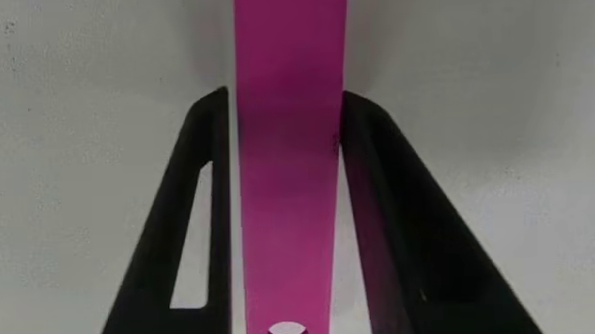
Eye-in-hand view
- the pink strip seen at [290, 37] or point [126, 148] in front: the pink strip seen at [290, 37]
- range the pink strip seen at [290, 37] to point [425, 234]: 4 cm
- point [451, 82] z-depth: 13 cm
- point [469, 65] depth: 13 cm
